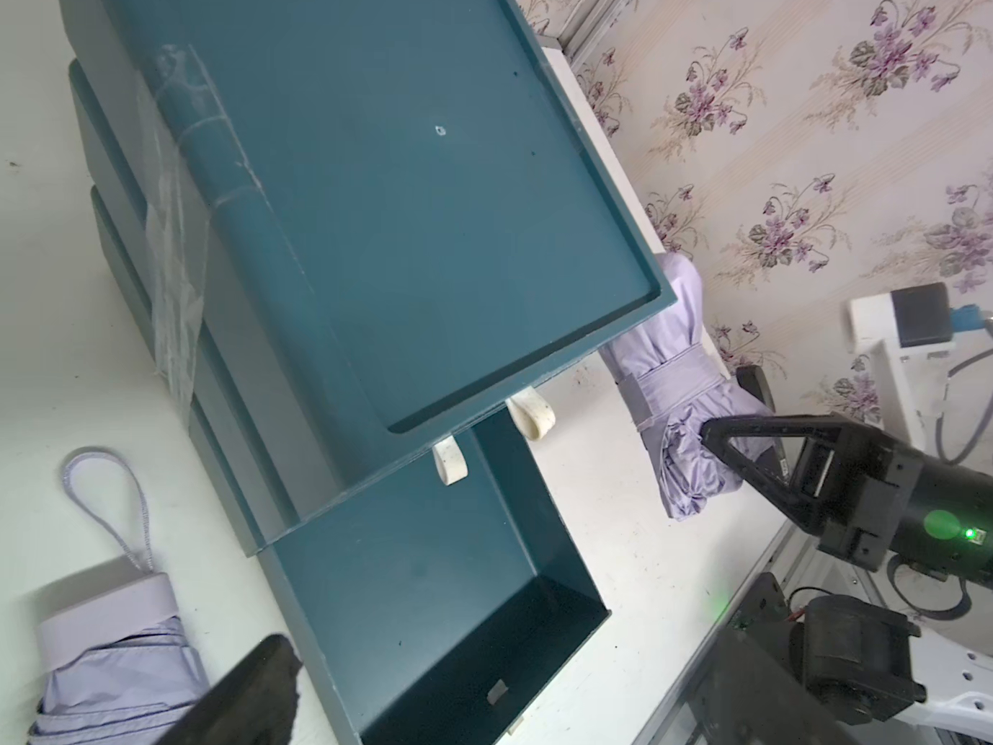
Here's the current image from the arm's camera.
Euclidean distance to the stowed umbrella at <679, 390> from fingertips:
25 centimeters
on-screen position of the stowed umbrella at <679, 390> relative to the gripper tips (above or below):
above
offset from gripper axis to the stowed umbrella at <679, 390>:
right: 11 centimeters / down: 6 centimeters
